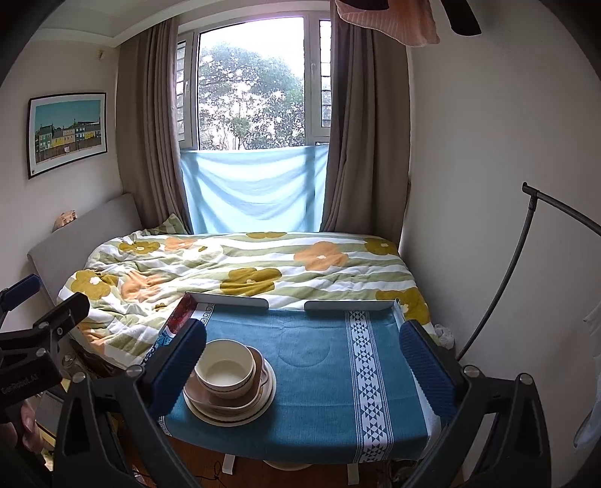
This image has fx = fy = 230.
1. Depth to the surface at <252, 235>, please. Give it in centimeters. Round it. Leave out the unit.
144
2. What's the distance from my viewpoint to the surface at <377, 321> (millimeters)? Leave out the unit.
589
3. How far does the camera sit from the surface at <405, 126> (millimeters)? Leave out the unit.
1170
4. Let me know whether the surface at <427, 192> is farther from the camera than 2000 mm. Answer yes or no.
No
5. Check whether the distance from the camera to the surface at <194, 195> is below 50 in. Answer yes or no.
No
